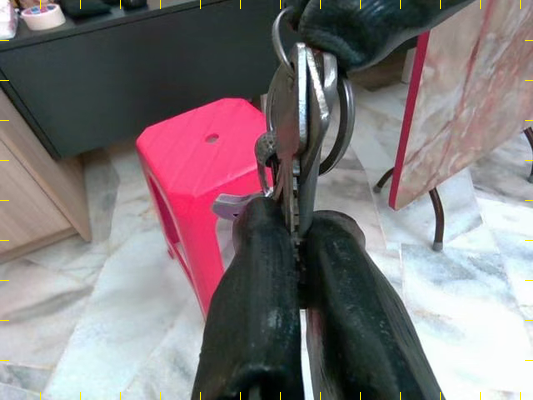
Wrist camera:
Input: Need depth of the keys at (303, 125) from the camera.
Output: It's roughly 2.9 inches from the lens.
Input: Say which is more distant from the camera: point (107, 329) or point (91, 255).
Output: Farther: point (91, 255)
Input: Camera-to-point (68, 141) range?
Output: That's 39.9 inches.
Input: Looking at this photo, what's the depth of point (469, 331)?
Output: 32.1 inches or so.
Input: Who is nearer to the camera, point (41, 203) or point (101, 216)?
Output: Looks like point (41, 203).
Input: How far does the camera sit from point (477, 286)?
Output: The camera is 35.1 inches from point (477, 286).
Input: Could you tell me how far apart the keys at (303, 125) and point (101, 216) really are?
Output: Around 48.9 inches.
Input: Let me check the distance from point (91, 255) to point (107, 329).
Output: 10.7 inches or so.
